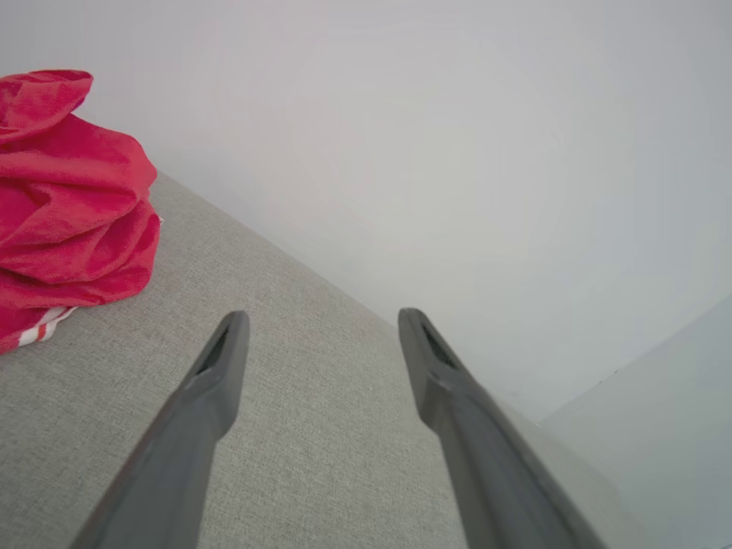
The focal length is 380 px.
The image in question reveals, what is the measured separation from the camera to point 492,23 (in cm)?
46.1

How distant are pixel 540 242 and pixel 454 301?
6.58 inches

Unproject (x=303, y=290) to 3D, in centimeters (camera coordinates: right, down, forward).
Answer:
(-6.4, 1.7, 37.7)

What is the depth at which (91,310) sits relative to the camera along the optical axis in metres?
0.217

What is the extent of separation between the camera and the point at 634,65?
498 millimetres

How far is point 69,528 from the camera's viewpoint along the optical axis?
0.149 m

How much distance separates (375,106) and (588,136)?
11.95 inches

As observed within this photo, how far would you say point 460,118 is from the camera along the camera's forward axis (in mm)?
517

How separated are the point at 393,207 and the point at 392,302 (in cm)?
17.7

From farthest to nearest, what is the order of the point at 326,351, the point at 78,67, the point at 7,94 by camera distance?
1. the point at 78,67
2. the point at 326,351
3. the point at 7,94

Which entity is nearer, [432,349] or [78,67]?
[432,349]

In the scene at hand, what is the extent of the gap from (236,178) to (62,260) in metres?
0.385

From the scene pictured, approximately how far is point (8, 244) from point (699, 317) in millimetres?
988

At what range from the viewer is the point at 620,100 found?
1.706 feet

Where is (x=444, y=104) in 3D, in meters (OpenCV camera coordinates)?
(0.104, -0.228, 0.506)

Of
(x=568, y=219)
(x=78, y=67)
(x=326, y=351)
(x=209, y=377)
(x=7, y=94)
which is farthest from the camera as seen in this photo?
(x=568, y=219)

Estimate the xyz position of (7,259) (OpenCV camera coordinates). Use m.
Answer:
(-0.178, -0.007, 0.163)

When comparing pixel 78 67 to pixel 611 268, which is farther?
pixel 611 268

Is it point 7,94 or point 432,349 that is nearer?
point 432,349

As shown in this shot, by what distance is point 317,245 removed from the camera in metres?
0.604

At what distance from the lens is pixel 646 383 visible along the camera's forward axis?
2.620 feet

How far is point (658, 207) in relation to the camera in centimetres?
61.0

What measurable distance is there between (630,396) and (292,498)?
0.852 meters
